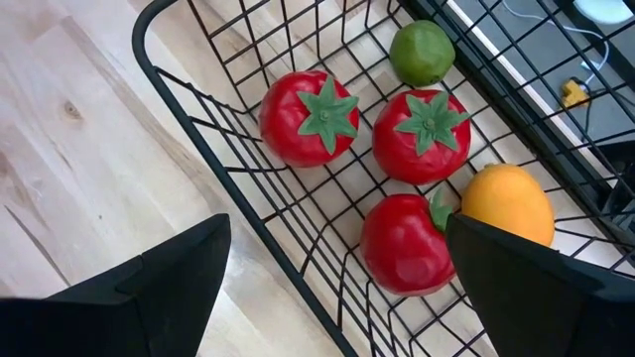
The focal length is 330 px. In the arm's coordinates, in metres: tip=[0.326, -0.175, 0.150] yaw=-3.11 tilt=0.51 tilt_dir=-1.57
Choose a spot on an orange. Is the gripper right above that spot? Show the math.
Orange: pixel (506, 204)
Where the gripper would land: (324, 228)
Offset right in the picture ~ 0.121 m
Offset up in the picture ~ 0.016 m
Picture right, in the arm's axes = (cos(yaw), sin(yaw)) = (cos(-3.11), sin(-3.11)) = (-1.000, -0.032)
Picture up, in the arm's axes = (-sin(yaw), cos(yaw)) = (0.032, -1.000)
Move = offset right * picture right + offset up * picture up = 0.121 * (-1.000, -0.032) + 0.016 * (0.032, -1.000) = (-0.120, -0.020) m
Goal = tip + move = (0.326, -0.175) + (-0.120, -0.020) = (0.206, -0.195) m
Distance to move = sqrt((-0.120)**2 + (-0.020)**2) = 0.122 m
Lined up (within 0.02 m)? 0.122 >= 0.02, so no
